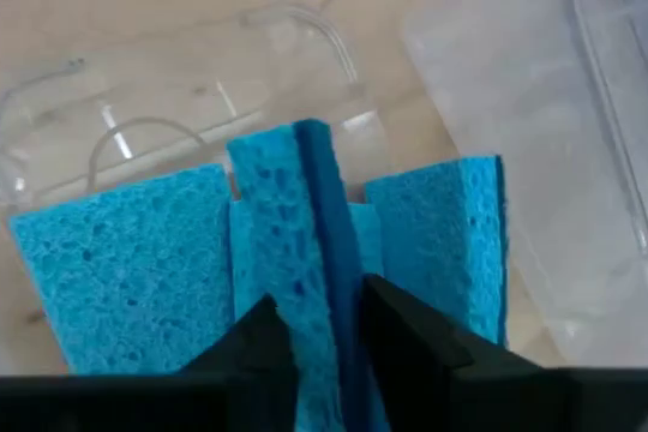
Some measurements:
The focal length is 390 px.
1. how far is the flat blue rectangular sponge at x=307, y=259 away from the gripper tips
3.2 centimetres
